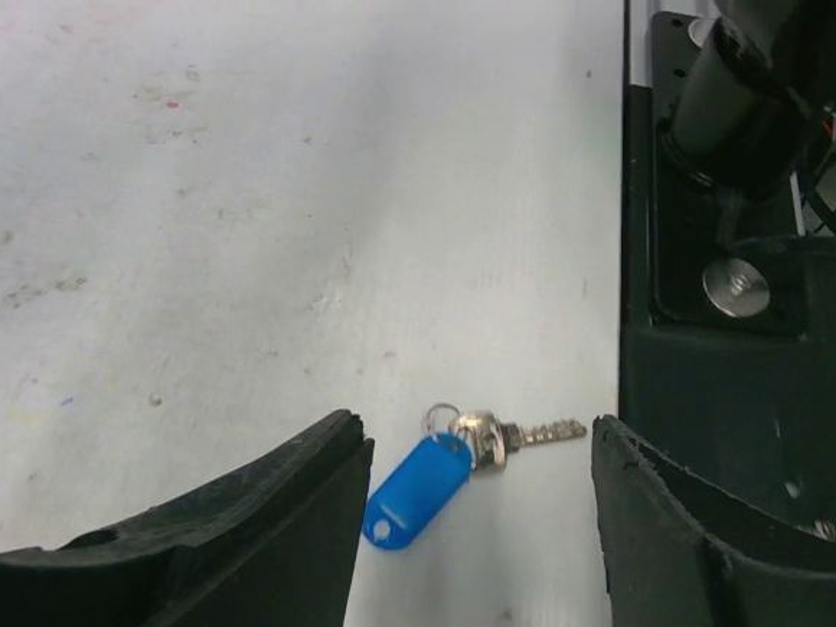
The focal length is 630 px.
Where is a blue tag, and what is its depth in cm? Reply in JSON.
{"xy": [417, 490], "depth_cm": 22.3}
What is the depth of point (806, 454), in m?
0.250
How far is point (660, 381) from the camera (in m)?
0.258
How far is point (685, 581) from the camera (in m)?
0.071
